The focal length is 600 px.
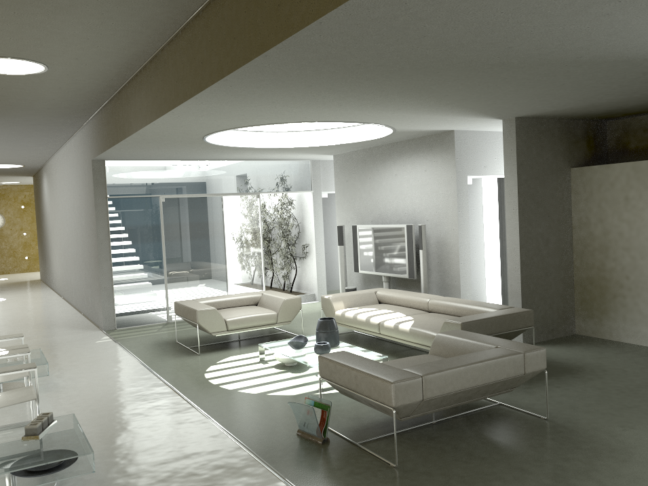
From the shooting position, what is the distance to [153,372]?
6806mm

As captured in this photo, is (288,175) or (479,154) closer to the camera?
(479,154)

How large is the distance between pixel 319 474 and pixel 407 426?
1028mm

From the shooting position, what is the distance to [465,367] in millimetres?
4223

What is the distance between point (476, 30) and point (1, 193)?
2261 cm

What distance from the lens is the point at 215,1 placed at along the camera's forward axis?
4362 millimetres

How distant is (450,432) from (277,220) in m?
8.28

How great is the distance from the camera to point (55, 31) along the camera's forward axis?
4988 millimetres

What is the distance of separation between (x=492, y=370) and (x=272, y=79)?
2.67 metres

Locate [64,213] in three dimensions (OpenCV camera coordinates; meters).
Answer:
(-5.50, -0.63, 12.84)

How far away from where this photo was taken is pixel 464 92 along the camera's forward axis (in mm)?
5324

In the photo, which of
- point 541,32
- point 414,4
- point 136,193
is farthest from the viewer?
point 136,193

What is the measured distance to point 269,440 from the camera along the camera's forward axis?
456 centimetres

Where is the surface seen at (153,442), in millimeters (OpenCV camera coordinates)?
(-1313, 1536, 4663)

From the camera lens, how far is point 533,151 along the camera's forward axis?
282 inches

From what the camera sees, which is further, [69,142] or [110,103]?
[69,142]

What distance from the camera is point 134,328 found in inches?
382

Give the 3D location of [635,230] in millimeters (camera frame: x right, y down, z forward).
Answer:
(3547, -143, 6806)

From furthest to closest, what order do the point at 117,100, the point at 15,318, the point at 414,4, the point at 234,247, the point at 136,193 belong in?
the point at 15,318, the point at 234,247, the point at 136,193, the point at 117,100, the point at 414,4

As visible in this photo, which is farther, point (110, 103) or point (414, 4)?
point (110, 103)

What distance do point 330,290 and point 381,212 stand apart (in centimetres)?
288

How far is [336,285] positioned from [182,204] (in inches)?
138

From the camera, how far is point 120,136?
7492 millimetres
